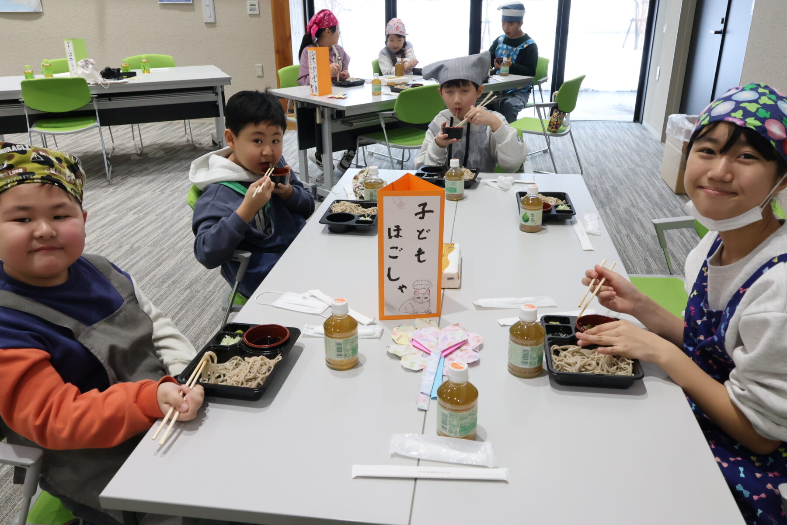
Order the orange paper sign stand near (410, 249) and the boy wearing gray chef hat near (478, 127) by distance to the camera: which is closest? Return JSON.

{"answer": "orange paper sign stand"}

Figure out whether the black bento tray near (242, 352) or the paper chopstick wrapper near (430, 471) is nearer the camera. Return JSON.

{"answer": "paper chopstick wrapper"}

How far is it from the paper chopstick wrapper near (430, 471) over to the boy wearing gray chef hat near (478, 127) in m? Return JSON.

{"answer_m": 1.78}

Can u tell how long the black bento tray near (242, 352) is
Report lengths in m. Return JSON.

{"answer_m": 0.24}

What's the actual width across the boy wearing gray chef hat near (478, 127) in m? Return JSON.

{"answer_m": 0.40}

What's the minimum gripper opening that fits around the orange paper sign stand near (410, 249) in m? Return JSON.

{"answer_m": 0.12}

